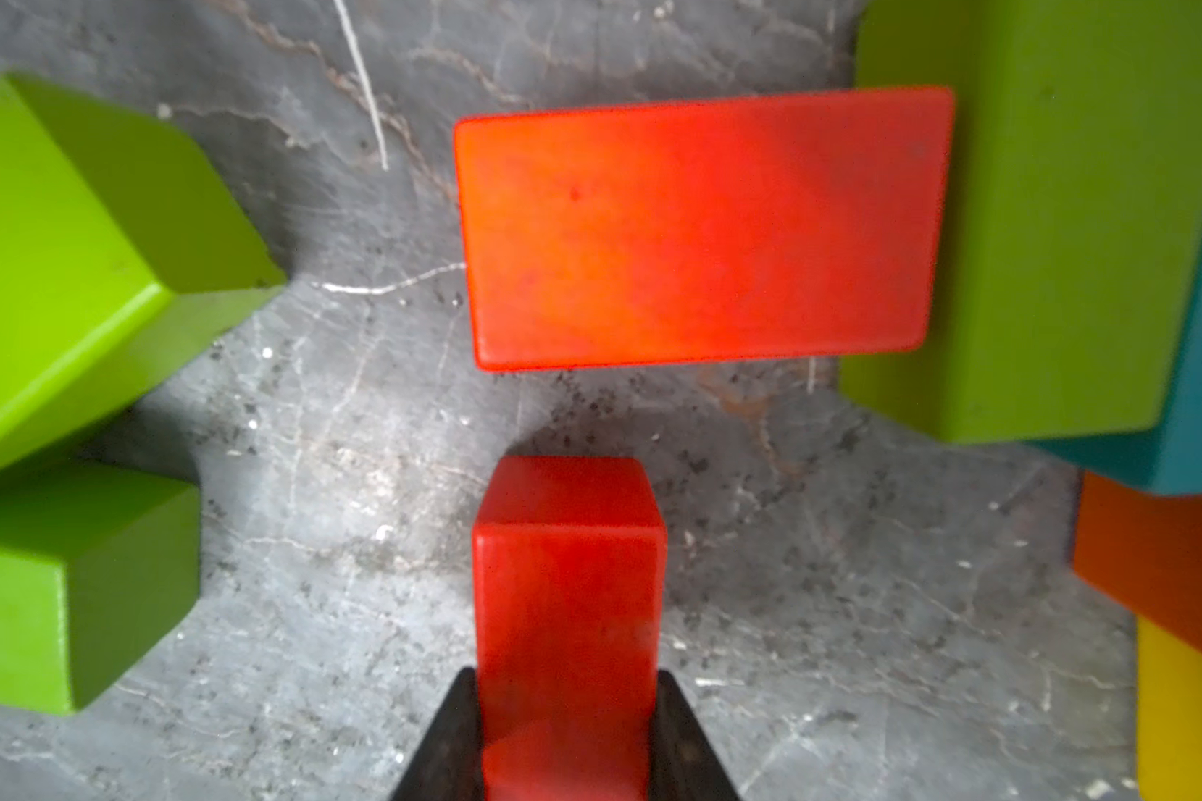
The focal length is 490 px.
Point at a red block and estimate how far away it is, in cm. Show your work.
Location: (566, 529)
Edges: (478, 648), (657, 650)
Size in the image = √((657 - 478)² + (650 - 648)²) = 179 px
True size ≈ 2.8 cm
Distance = focal length · true size / size in the image = 490 · 2.8 / 179 = 7.7 cm
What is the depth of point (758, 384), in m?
0.10
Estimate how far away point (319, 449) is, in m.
0.10
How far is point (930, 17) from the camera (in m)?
0.06
